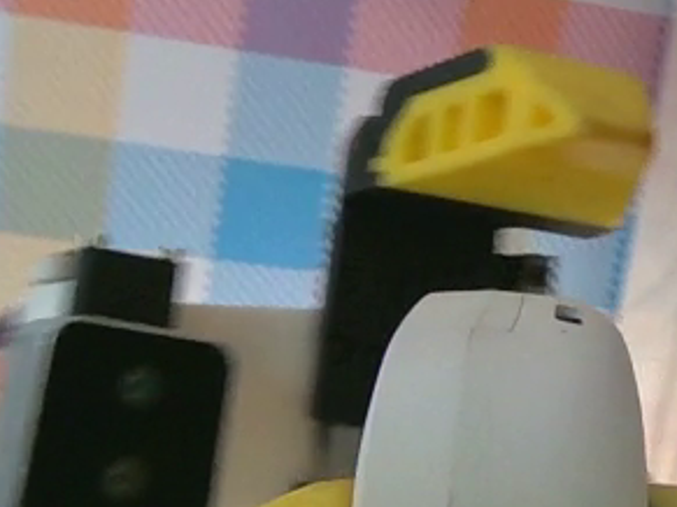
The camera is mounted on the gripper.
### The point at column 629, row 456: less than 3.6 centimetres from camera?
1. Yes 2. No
2.

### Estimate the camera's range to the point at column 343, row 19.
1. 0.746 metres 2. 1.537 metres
1.

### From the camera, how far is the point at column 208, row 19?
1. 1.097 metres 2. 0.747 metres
2.

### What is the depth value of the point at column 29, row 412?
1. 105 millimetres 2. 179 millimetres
2.

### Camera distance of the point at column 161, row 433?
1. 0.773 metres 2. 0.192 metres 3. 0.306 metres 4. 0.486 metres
2.

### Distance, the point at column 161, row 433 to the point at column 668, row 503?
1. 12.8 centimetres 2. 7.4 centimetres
1.

